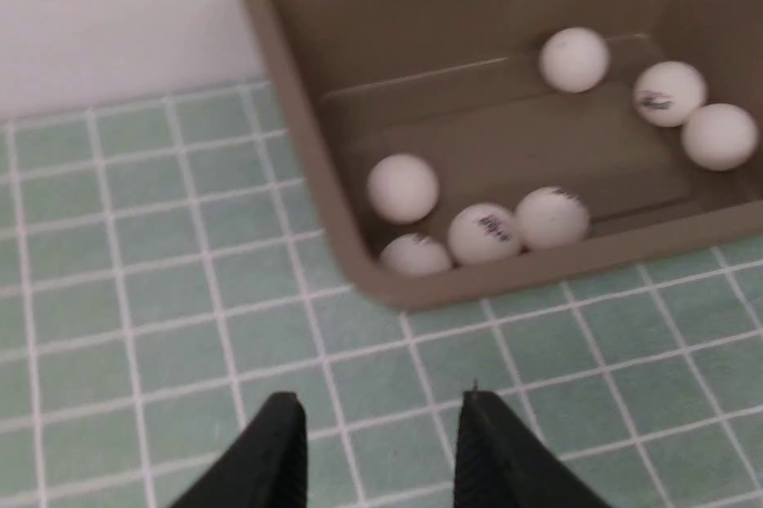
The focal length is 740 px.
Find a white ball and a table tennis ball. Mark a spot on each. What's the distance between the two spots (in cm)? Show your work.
White ball: pixel (574, 54), depth: about 45.9 cm
Table tennis ball: pixel (720, 131), depth: about 43.5 cm
Offset across the image: about 9.4 cm
Depth offset = 45.9 - 43.5 = 2.4 cm
Straight-line distance = sqrt(offset across the image^2 + depth offset^2) = sqrt(9.4^2 + 2.4^2) = 9.7 cm
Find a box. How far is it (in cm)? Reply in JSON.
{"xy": [401, 39], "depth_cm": 45.6}
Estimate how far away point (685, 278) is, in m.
0.425
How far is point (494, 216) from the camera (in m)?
0.392
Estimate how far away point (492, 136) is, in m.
0.467
